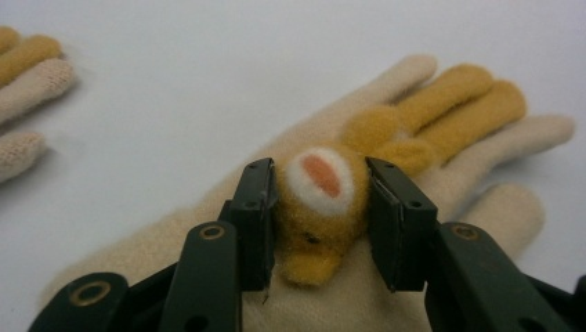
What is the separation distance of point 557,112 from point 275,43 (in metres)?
0.15

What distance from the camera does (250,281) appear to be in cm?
7.5

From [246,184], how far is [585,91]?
19.7cm

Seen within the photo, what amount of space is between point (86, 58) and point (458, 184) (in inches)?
7.44

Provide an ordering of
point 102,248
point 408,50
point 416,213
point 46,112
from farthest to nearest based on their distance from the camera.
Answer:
point 408,50, point 46,112, point 102,248, point 416,213

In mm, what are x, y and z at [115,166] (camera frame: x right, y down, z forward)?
(-78, 0, 131)

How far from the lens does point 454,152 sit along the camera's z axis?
0.12 meters

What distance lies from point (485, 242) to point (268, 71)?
127mm

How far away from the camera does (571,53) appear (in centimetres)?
18.0

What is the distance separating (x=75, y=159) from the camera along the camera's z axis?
0.13 meters

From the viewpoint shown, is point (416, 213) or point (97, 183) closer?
point (416, 213)

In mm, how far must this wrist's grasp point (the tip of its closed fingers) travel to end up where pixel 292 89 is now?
62

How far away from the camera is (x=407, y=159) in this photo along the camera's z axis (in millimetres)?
102

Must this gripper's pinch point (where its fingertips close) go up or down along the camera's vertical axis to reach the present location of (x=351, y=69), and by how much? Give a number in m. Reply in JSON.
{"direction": "up", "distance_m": 0.058}

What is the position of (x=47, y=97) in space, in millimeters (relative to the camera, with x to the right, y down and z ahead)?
(-116, -32, 141)

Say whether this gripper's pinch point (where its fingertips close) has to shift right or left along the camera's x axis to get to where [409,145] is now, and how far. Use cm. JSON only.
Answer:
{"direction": "right", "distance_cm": 3.2}

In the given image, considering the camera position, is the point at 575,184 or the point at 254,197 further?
the point at 575,184

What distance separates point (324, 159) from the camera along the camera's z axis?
0.302ft

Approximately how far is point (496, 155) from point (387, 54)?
0.08 metres

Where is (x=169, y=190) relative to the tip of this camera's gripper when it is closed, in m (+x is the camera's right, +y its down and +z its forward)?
(-0.060, 0.004, 0.012)

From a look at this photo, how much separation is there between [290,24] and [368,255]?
14.3cm

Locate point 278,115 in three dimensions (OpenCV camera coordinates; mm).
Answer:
(-7, -24, 146)

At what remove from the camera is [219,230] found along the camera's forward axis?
0.07 metres

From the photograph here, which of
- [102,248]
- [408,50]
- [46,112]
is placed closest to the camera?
[102,248]

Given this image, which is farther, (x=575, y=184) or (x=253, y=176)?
(x=575, y=184)

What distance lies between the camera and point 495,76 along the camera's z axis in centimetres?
16.4

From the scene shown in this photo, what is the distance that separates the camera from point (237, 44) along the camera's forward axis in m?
0.17
